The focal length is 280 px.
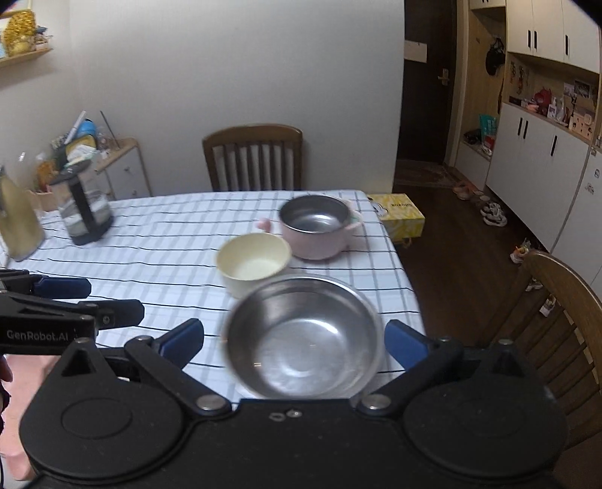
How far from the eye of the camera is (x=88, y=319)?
0.355 ft

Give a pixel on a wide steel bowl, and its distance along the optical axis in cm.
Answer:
(301, 335), 35.9 cm

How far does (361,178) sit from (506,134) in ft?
4.89

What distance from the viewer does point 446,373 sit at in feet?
0.23

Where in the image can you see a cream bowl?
(254,263)

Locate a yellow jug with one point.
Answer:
[19,222]

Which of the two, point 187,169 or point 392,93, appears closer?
point 392,93

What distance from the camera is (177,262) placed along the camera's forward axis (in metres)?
0.48

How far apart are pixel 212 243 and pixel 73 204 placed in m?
0.36

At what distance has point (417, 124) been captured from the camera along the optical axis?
245.1 cm

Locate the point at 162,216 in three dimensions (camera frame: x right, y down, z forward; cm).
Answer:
(-31.6, -10.0, 61.3)

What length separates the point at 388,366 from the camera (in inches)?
12.36

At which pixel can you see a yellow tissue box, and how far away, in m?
(399, 216), 1.184 m

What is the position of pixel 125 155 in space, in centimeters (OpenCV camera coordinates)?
(-79.9, -48.5, 108.5)

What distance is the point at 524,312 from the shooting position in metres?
1.18

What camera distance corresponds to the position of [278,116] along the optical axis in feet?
3.67

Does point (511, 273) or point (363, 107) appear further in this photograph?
point (511, 273)

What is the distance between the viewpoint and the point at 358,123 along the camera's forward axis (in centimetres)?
112.6

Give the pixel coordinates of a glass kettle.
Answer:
(85,211)

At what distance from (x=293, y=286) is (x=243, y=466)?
0.33 m

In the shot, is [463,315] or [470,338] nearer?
[470,338]

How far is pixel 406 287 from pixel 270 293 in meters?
0.21
